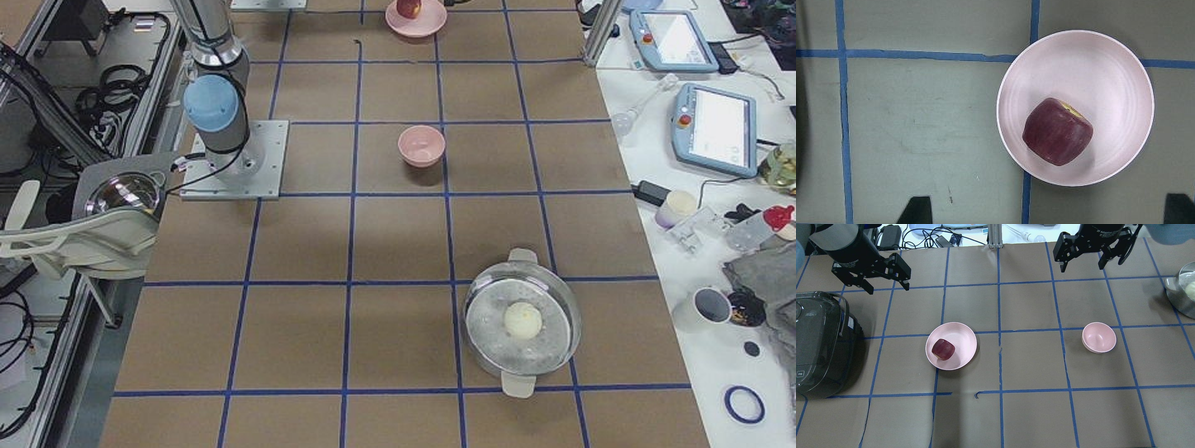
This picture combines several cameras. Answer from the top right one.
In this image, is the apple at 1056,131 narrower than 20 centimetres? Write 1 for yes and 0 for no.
1
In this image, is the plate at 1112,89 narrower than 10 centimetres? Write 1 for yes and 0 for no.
0
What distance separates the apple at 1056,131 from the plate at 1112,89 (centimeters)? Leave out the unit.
11.7
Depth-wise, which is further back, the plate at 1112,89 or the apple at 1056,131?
plate
